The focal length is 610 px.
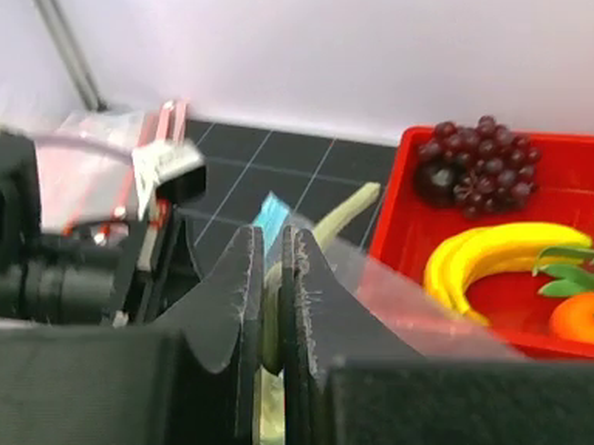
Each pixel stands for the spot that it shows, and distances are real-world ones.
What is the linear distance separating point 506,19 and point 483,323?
35.1 cm

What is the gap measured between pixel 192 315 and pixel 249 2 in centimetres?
78.0

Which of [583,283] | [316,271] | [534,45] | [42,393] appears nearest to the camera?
[42,393]

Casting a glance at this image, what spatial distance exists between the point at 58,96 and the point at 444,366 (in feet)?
3.58

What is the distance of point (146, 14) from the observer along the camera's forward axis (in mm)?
891

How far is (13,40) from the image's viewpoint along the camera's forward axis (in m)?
0.91

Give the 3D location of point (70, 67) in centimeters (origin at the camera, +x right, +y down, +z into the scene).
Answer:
(-39.3, -26.9, 101.9)

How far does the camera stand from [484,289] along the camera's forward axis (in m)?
0.67

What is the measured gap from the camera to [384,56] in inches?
30.92

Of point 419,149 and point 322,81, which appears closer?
point 419,149

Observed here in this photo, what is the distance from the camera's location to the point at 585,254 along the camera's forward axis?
0.61 metres

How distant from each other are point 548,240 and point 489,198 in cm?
10.1

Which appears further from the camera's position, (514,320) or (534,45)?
(534,45)

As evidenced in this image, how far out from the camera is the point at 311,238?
0.13 metres

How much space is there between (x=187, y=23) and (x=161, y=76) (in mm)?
133

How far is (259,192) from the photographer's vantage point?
32.97 inches

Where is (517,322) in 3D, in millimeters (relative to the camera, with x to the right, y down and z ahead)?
(226, 101, 634)

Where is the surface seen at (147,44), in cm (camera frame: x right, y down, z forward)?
(-23.8, -28.4, 93.7)

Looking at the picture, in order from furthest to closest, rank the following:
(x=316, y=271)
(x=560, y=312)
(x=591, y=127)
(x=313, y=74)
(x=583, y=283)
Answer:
(x=313, y=74)
(x=591, y=127)
(x=583, y=283)
(x=560, y=312)
(x=316, y=271)

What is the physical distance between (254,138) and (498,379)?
2.963 feet

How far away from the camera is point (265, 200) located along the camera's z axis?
0.83 meters

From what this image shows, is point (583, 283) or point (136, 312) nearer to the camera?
point (136, 312)

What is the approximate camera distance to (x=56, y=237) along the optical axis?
0.38 metres
